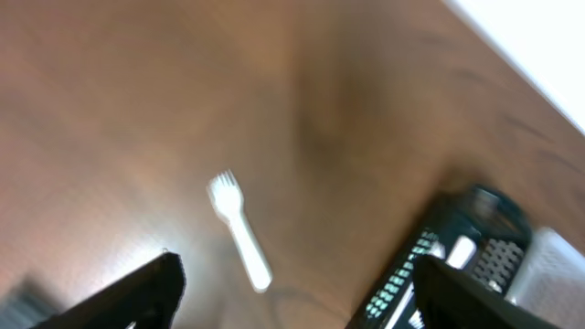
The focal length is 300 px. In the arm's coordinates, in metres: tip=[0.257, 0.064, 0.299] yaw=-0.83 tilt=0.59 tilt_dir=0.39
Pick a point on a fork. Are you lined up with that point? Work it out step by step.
Fork: pixel (226, 196)
Where the gripper would land: (241, 210)
Error right in the image: about -0.020 m
Error up in the image: about 0.020 m
Image right, in the arm's axes = (cos(yaw), sin(yaw)) = (cos(-0.83), sin(-0.83)) = (0.675, -0.738)
Image up, in the arm's axes = (-sin(yaw), cos(yaw)) = (0.738, 0.675)
Move = error right * image right + error up * image up = -0.020 * (0.675, -0.738) + 0.020 * (0.738, 0.675) = (0.001, 0.028) m
Target = tip + move = (0.257, 0.064) + (0.001, 0.028) = (0.258, 0.092) m
Distance to move = sqrt(0.001^2 + 0.028^2) = 0.028 m
Lined up (within 0.02 m)? 0.028 >= 0.02, so no
